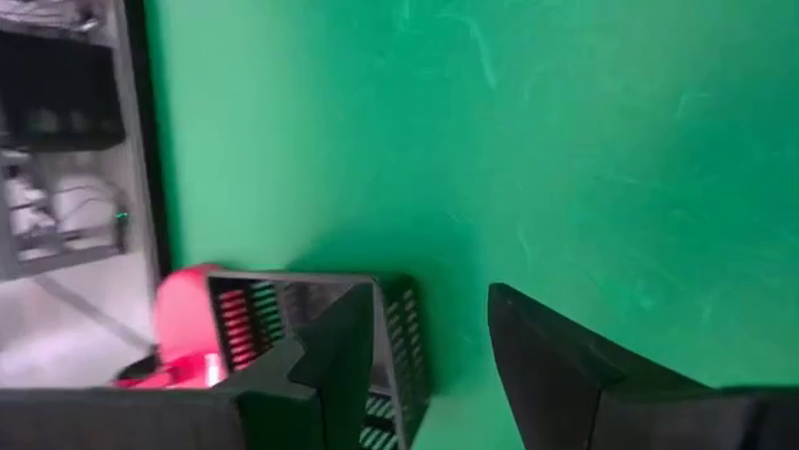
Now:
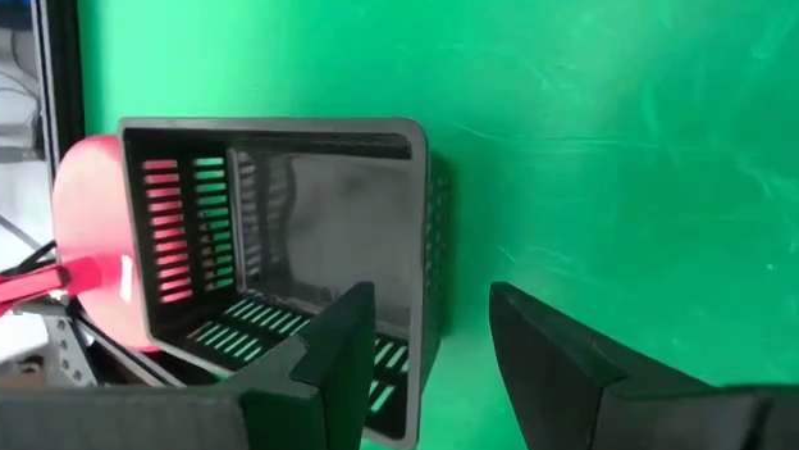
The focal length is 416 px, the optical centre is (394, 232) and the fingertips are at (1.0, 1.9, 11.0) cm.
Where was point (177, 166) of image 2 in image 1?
[243, 293]
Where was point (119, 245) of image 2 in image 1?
[206, 347]
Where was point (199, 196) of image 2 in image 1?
[258, 309]
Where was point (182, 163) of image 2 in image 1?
[245, 290]
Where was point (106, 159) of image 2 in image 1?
[194, 288]
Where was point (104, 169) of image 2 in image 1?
[192, 295]
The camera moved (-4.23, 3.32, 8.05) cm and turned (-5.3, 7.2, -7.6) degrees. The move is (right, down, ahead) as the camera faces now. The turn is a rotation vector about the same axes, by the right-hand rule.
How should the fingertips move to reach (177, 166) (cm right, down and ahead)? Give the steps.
Same point in image 1: (243, 293)
Lens distortion: small
Without the rotation = (243, 293) rotated by (5.3, -7.2, 7.6) degrees = (177, 231)
Shift in y = 231 − 166 = 65 px
Pixels from centre = 231 − 232 = -1 px
Depth = (focal length × move down − pixels from centre × move ahead) / shift = (416 × 3.32 − (-1) × 8.05) / 65 = (1381.12 − (-8.05)) / 65 = 1389.17 / 65 = 21.4 cm
Right of the camera ≈ -11.3 cm
Down from the camera ≈ -3.5 cm
Offset = (right, down, depth) − fingertips = (-11.3, -3.5, 21.4) − (1.0, 1.9, 11.0) = (-12.3, -5.4, 10.4) cm
Is that point where the fingertips would close? no
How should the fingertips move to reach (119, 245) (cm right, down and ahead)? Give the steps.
Same point in image 1: (206, 347)
Lens distortion: small
Without the rotation = (206, 347) rotated by (5.3, -7.2, 7.6) degrees = (131, 283)
Shift in y = 283 − 245 = 38 px
Pixels from centre = 283 − 232 = 51 px
Depth = (focal length × move down − pixels from centre × move ahead) / shift = (416 × 3.32 − 51 × 8.05) / 38 = (1381.12 − 410.55) / 38 = 970.57 / 38 = 25.5 cm
Right of the camera ≈ -17.1 cm
Down from the camera ≈ 0.8 cm
Offset = (right, down, depth) − fingertips = (-17.1, 0.8, 25.5) − (1.0, 1.9, 11.0) = (-18.1, -1.1, 14.5) cm
Is that point where the fingertips would close? no
